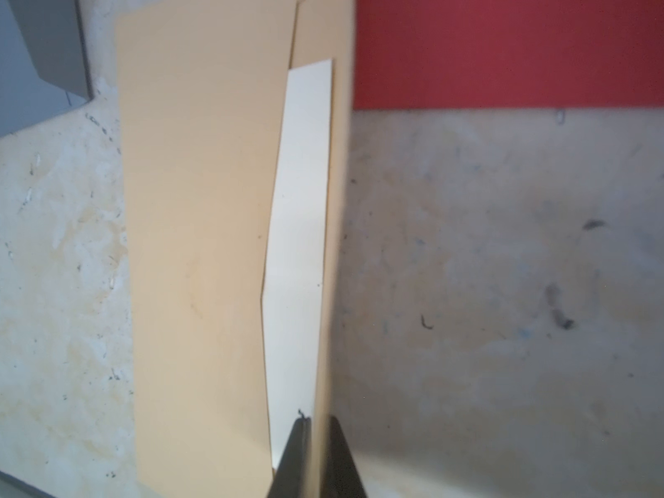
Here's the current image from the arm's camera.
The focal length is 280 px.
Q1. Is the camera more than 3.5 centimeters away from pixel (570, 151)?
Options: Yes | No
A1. Yes

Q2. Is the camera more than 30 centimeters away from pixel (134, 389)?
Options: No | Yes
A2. No

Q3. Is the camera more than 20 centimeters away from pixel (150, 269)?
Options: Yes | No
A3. No

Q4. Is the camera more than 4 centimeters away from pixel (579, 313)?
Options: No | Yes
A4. Yes

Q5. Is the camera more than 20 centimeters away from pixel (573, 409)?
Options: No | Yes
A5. No

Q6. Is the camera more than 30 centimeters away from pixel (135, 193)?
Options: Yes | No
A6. No

